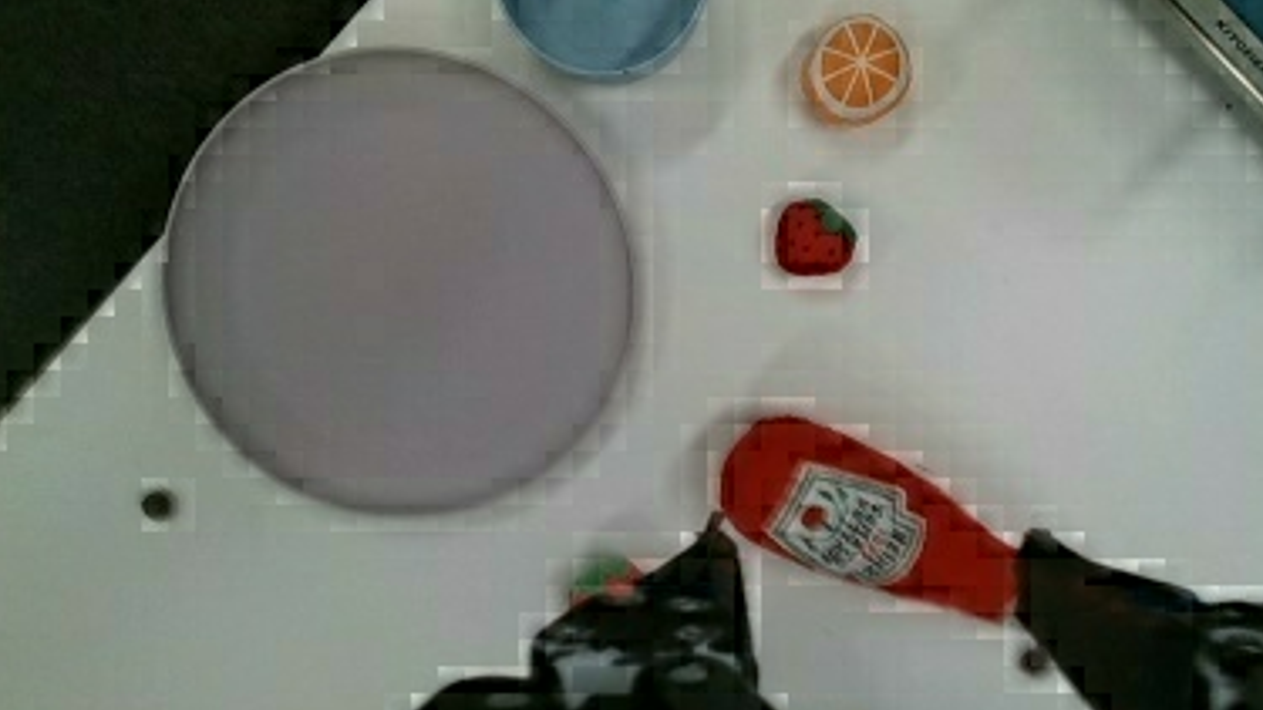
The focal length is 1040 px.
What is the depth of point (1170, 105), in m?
0.60
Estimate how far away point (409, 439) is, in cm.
57.2
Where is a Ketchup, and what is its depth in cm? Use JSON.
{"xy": [944, 563], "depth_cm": 55.8}
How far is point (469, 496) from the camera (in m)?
0.57
